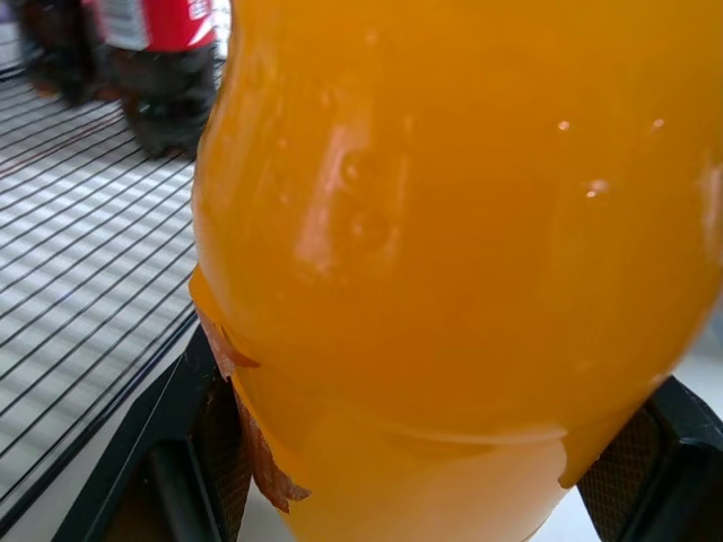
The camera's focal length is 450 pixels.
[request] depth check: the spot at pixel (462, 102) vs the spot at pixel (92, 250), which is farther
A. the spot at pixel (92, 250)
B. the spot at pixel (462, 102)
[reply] A
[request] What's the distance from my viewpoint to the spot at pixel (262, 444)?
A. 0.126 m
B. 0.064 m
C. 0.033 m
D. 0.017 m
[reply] B
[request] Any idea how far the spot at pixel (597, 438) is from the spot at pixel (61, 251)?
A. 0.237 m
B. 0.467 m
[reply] A
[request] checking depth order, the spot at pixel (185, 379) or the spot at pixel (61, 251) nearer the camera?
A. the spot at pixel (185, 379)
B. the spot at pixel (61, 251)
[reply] A
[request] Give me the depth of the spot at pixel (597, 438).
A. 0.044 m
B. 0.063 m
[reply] B
